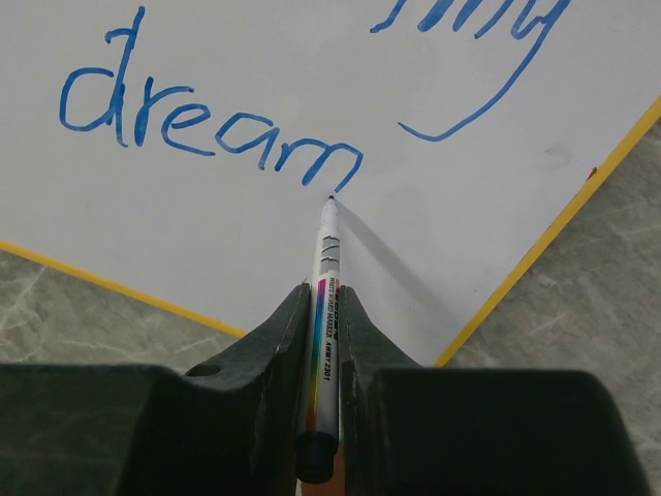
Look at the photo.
### Depth-wise, which is further back, the spot at pixel (123, 162) or the spot at pixel (338, 453)?
The spot at pixel (123, 162).

### What's the as-the-crow-flies distance from the white marker at (327, 300) to the spot at pixel (338, 453)?
4.9 centimetres.

### From this vantage point, how far off is the white marker at (327, 300)?
13.2 centimetres.

### What is the direct line distance between the spot at pixel (513, 19) and the spot at pixel (123, 162)?
18.9 centimetres.

### Give me the range from the camera to the spot at pixel (513, 19).
16.0 centimetres.

### From this vantage point, how far off is the spot at pixel (118, 86)?
18.4 centimetres.

### Estimate the camera's range to the spot at pixel (42, 216).
22.2 centimetres.

